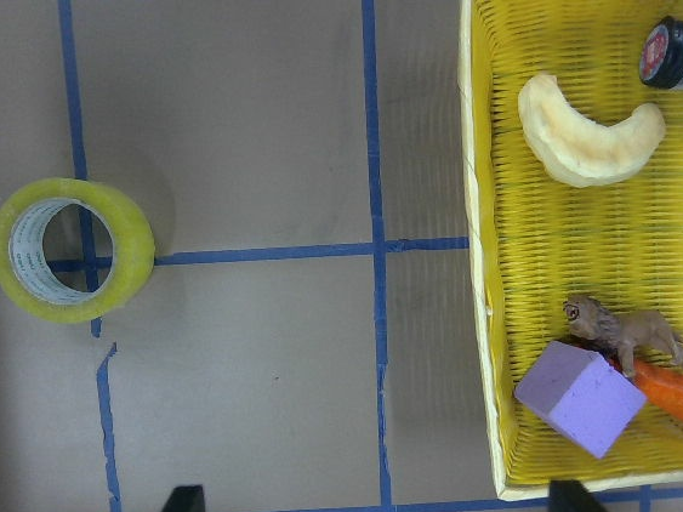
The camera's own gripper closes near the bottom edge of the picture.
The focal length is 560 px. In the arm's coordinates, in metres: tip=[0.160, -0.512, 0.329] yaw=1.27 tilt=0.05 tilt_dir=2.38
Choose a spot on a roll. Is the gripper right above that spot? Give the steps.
Roll: at (33, 288)
Where the gripper would land: (341, 337)
Gap right in the picture ≈ -0.237 m
Gap up in the picture ≈ 0.051 m
Picture right, in the arm's axes = (cos(yaw), sin(yaw)) = (cos(1.27), sin(1.27)) = (0.296, 0.955)
Picture up, in the arm's axes = (-sin(yaw), cos(yaw)) = (-0.955, 0.296)
Move = gap right * picture right + gap up * picture up = -0.237 * (0.296, 0.955) + 0.051 * (-0.955, 0.296) = (-0.119, -0.211) m
Goal = tip + move = (0.160, -0.512) + (-0.119, -0.211) = (0.041, -0.723) m
Length of the move = sqrt((-0.119)^2 + (-0.211)^2) = 0.242 m
Lined up (within 0.02 m)? 0.242 >= 0.02, so no
